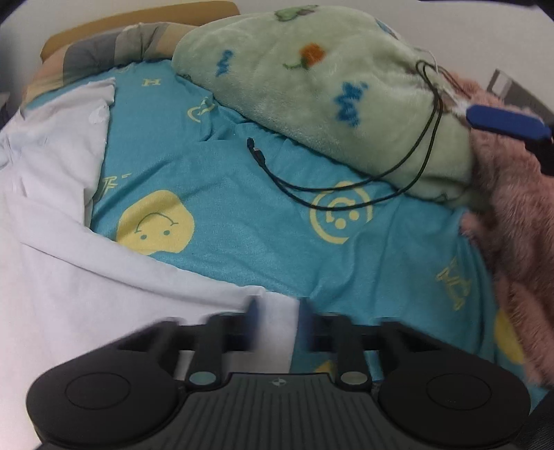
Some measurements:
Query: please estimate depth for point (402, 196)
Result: Around 29.3 cm.
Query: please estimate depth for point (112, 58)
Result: Around 45.4 cm.
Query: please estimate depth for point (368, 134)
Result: Around 26.9 cm.
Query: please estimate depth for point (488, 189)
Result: Around 21.7 cm.
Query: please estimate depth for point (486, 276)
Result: Around 21.3 cm.
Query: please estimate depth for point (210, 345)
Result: Around 7.7 cm.
